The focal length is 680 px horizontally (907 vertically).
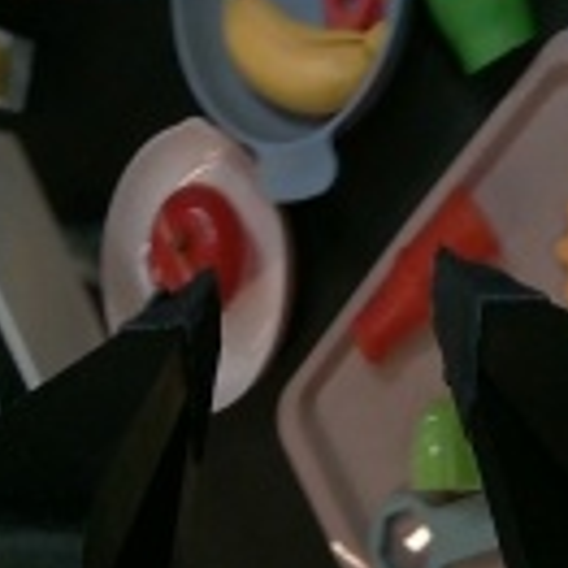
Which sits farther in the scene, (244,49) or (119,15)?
(119,15)

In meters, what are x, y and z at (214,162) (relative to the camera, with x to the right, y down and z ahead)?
(-0.038, -0.050, 0.370)

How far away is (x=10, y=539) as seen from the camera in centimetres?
7.4

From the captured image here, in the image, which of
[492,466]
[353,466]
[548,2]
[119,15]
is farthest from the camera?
[119,15]

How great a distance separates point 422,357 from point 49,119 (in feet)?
0.903

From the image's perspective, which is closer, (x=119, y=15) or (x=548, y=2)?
(x=548, y=2)

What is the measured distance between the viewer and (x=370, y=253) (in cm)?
35.6

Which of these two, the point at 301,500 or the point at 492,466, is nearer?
the point at 492,466

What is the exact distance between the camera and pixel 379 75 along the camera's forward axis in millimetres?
298

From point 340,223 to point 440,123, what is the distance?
66mm

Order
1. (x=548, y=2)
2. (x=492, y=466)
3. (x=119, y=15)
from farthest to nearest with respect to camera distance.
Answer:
(x=119, y=15) → (x=548, y=2) → (x=492, y=466)

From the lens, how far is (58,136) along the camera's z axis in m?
0.451

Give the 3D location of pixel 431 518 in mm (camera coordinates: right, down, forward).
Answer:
(71, 84, 332)

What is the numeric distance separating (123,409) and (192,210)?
0.837 ft

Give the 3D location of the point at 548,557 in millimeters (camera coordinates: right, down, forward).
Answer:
(42, 32, 110)

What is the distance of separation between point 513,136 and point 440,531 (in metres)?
0.145

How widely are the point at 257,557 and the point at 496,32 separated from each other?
0.246 m

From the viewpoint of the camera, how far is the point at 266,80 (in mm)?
339

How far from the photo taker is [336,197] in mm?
364

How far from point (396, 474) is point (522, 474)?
0.240 meters

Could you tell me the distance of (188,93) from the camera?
1.318 ft

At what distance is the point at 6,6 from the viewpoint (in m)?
0.468

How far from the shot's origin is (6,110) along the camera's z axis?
1.548 feet
